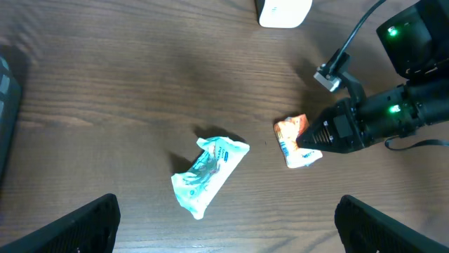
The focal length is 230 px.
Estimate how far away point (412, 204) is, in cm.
40.0
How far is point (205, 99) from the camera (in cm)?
36.8
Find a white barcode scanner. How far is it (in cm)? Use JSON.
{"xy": [283, 13], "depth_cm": 40.4}
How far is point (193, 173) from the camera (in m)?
0.307
